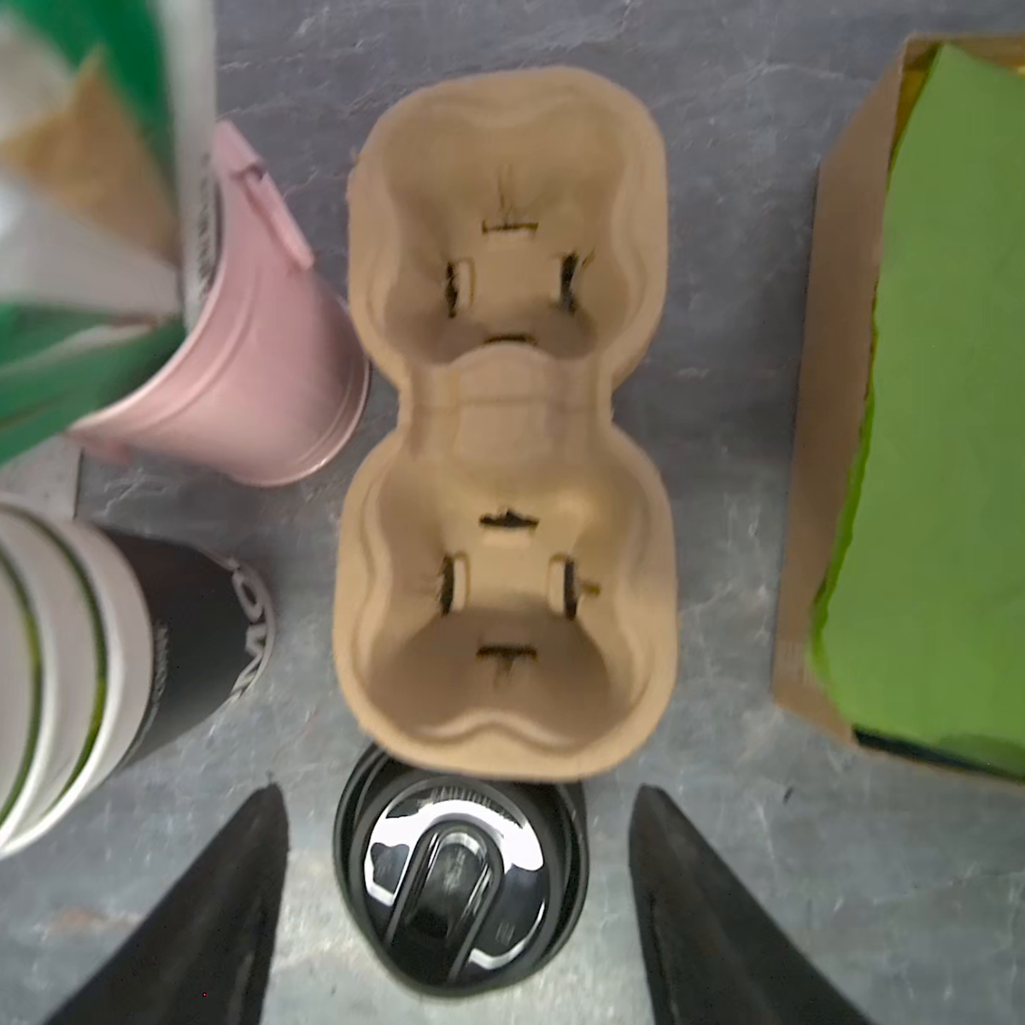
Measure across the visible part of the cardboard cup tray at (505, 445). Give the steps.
Actual size ~ 21.8 cm
Edges: (505, 72), (505, 777)
Size in pixels = 777 - 72 = 705 px
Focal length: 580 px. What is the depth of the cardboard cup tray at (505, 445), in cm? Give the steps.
Depth = focal length * actual size / size in pixels = 580 * 21.8 / 705 = 17.9 cm
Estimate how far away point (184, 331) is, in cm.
15.5
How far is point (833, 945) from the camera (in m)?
0.205
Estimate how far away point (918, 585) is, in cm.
15.8
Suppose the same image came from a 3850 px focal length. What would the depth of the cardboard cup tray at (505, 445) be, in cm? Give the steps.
Depth = focal length * actual size / size in pixels = 3850 * 21.8 / 705 = 119.0 cm
